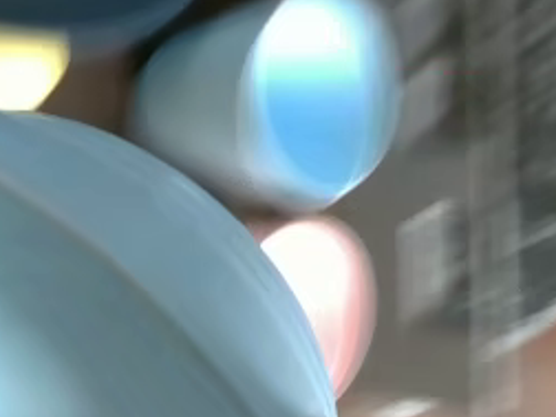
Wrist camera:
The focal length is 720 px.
(1) Is point (402, 177) at a shallower depth than point (356, 20)?
Solution: no
(2) Which has the lower depth value, point (519, 54) or point (38, 336)?
Solution: point (38, 336)
(3) What distance is point (9, 276) from the camera at in mm?
Solution: 126mm
(4) How far back from the lens is point (102, 393) in mm?
Solution: 131mm
